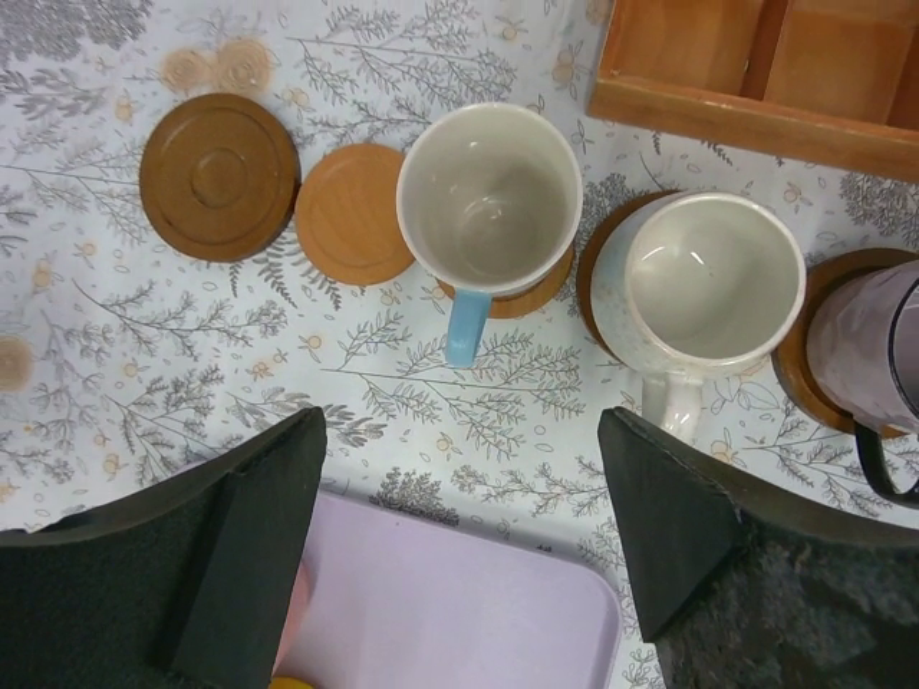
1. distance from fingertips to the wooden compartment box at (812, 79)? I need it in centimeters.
about 32.2 centimeters
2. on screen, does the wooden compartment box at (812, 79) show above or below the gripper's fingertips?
above
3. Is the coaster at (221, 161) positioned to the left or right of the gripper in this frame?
left
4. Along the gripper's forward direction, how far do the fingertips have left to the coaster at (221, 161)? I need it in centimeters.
about 24.8 centimeters
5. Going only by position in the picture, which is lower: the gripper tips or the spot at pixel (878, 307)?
the gripper tips
